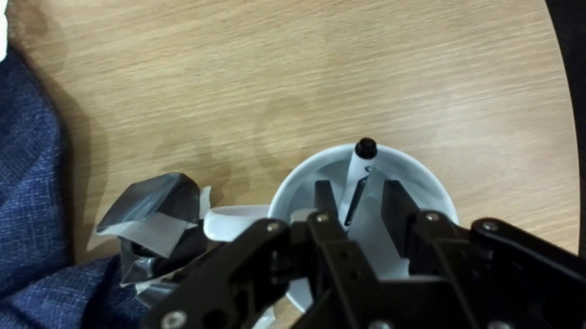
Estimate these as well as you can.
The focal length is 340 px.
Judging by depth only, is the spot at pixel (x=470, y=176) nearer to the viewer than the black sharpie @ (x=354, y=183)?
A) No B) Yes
A
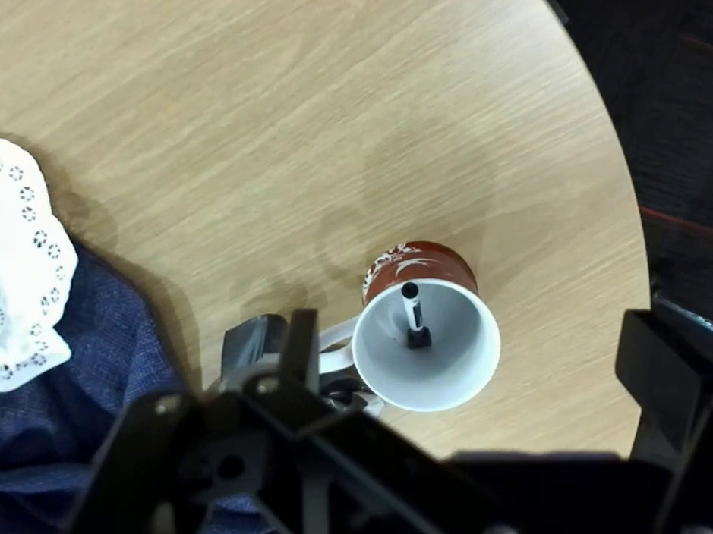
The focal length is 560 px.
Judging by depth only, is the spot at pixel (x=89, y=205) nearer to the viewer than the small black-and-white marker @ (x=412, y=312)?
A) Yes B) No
B
